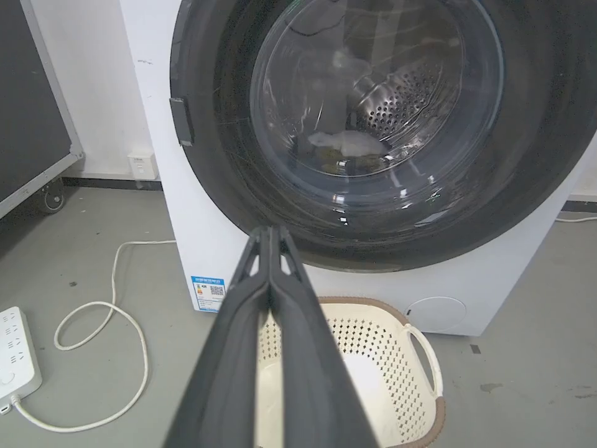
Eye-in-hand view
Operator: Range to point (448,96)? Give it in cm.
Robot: 40.9
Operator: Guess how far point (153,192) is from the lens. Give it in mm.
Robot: 1157
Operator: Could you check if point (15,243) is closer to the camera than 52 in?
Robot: yes
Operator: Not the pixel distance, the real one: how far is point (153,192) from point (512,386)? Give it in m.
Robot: 1.207
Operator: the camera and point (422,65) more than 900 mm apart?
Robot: no
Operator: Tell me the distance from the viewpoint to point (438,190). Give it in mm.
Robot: 435
